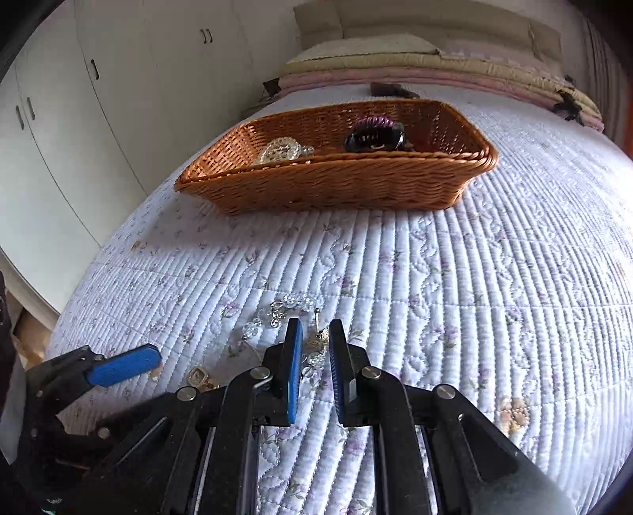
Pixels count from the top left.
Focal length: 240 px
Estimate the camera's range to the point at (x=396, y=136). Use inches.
The point at (x=396, y=136) sits about 7.1 in away.
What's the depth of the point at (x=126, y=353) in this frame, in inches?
I'd say 4.5 in.
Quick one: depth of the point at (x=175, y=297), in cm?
I'd say 18.5 cm.
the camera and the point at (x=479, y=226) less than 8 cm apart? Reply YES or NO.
NO
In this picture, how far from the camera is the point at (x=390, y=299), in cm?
Approximately 14.3 cm.
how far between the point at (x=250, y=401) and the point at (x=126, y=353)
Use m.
They're about 0.117 m apart.
